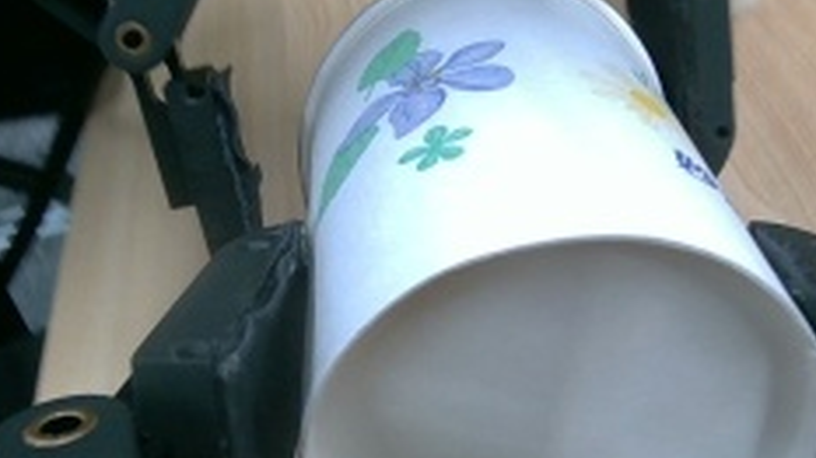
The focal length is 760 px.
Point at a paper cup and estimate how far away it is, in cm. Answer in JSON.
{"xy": [565, 435], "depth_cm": 7.7}
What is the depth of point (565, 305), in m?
0.071
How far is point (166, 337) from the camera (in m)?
0.071
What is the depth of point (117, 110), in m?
0.356
